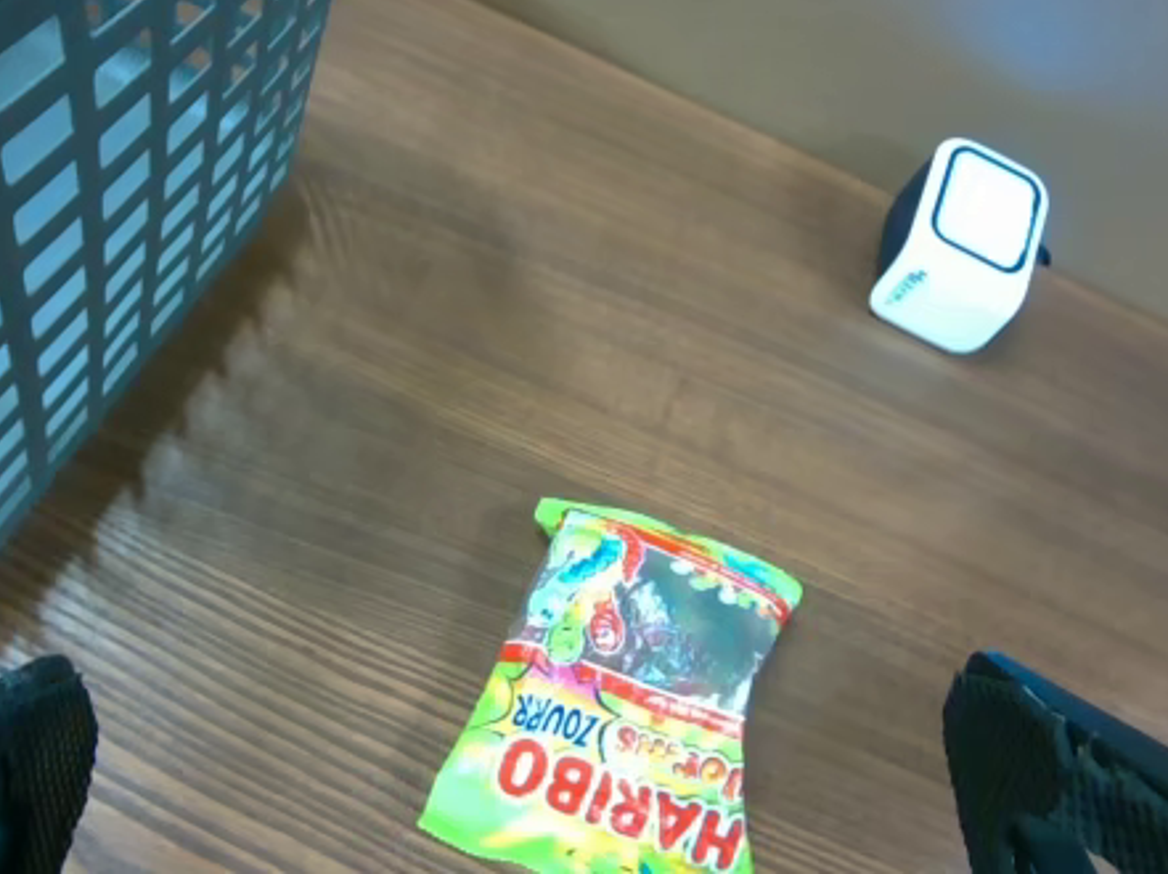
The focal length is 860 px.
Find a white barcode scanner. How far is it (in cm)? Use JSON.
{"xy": [965, 221], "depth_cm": 57.9}
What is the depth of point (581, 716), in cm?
35.7
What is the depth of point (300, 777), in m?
0.346
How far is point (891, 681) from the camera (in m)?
0.448
